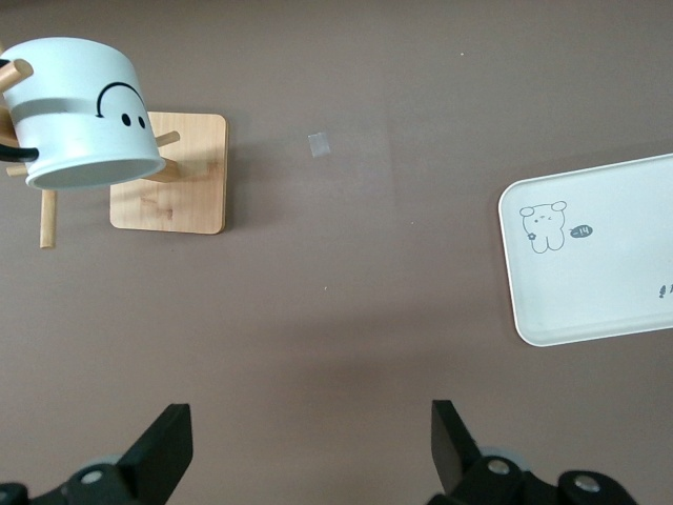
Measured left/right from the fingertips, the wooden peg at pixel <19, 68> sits 166 millimetres left.
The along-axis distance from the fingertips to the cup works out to 120 millimetres.
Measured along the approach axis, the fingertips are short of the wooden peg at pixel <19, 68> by 73 millimetres.
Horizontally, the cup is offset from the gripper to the left.
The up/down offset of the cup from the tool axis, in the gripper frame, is 149 millimetres up.
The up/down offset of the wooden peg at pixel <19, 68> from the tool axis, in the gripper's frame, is 160 millimetres up.
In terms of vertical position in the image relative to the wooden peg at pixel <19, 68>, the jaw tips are further down.
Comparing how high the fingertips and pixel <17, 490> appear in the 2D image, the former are higher.
